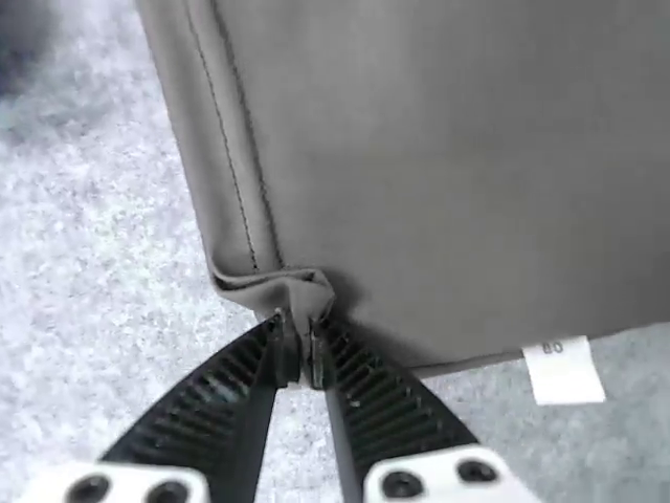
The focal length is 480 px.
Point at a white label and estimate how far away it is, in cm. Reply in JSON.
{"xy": [563, 369], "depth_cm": 13.7}
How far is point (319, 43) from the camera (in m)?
0.115
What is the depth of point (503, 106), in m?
0.114
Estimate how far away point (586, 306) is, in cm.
12.4
